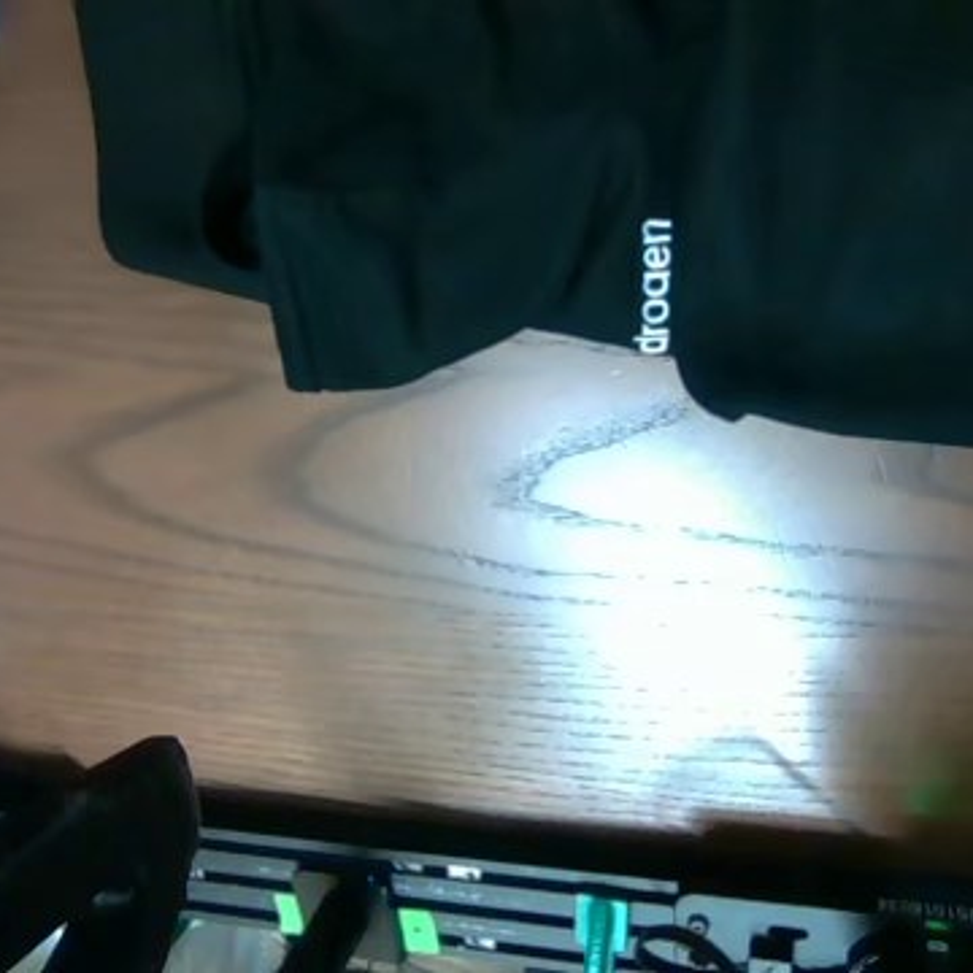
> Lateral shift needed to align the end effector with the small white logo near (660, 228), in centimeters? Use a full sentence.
The lateral offset of the small white logo near (660, 228) from the gripper fingertips is 1.1 centimeters to the right.
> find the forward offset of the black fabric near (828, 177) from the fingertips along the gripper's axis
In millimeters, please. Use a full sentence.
The along-axis distance from the fingertips to the black fabric near (828, 177) works out to 180 millimeters.
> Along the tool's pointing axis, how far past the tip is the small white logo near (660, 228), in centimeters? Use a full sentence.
The small white logo near (660, 228) lies ahead of the gripper tips, along the gripper axis, by 19.7 centimeters.
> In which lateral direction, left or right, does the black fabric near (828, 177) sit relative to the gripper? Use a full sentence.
For alignment with the black fabric near (828, 177), the direction of travel is right.
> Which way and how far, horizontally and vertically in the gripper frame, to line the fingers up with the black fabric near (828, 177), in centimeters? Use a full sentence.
The alignment correction needed for the black fabric near (828, 177) in the gripper's own frame is 5.6 centimeters to the right and 4.8 centimeters up.
